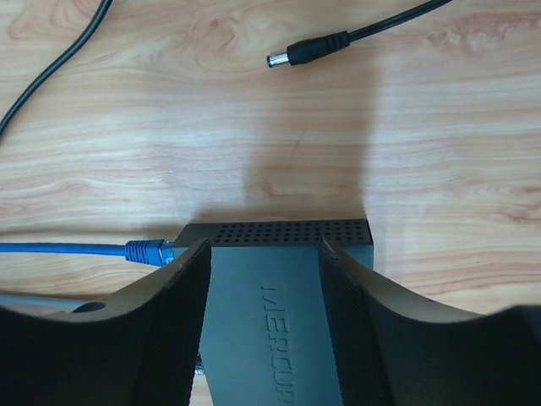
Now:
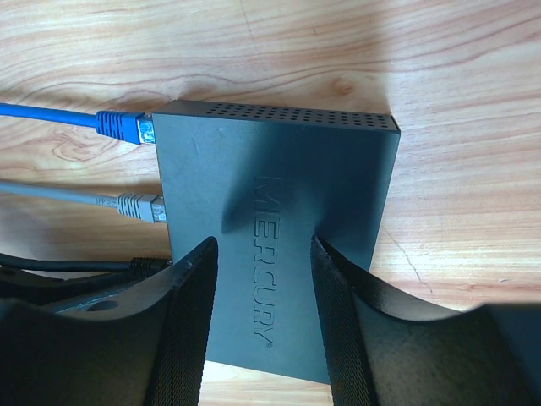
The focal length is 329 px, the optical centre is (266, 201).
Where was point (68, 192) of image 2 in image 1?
hidden
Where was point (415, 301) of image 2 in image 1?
on the gripper
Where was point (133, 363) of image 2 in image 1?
on the gripper
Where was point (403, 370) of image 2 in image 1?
on the gripper
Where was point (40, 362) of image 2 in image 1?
on the gripper
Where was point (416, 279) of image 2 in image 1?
out of view
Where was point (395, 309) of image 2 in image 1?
on the gripper
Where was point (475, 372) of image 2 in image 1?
on the gripper
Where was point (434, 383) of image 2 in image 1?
on the gripper
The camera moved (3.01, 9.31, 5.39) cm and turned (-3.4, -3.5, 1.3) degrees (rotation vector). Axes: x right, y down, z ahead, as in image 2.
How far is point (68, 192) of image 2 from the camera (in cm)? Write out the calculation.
In image 1: hidden, so can't triangulate
Depth ≈ 19.5 cm
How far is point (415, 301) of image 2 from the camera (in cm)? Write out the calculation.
In image 1: it moves with the camera, so can't triangulate
Depth ≈ 7.7 cm
